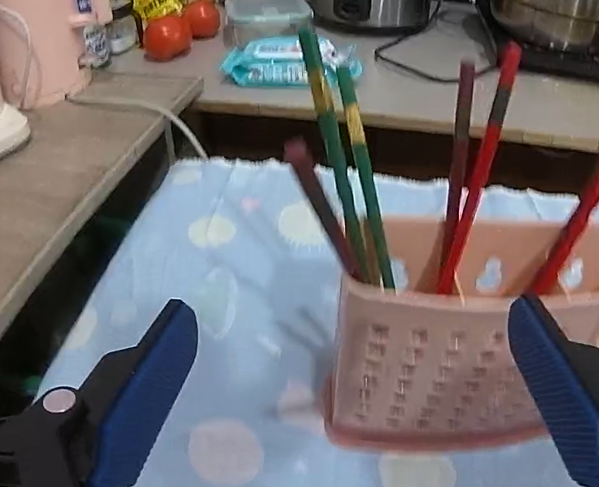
Input: Give the pixel coordinates of a wipes pack.
Output: 282,60
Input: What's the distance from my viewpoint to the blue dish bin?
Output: Not in view
Input: For the log: distance between the spot at pixel 34,118 and the spot at pixel 90,410?
Output: 59.5 centimeters
Input: Checking: how far is the pink kettle from my camera right now?
Output: 49.9 centimeters
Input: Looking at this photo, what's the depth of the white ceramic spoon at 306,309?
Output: No white ceramic spoon in view
Input: Tell me the distance from the camera to the spot at pixel 309,166.
Output: 15.6 centimeters
Input: Do you see a pink perforated utensil holder anywhere? True or false?
Output: True
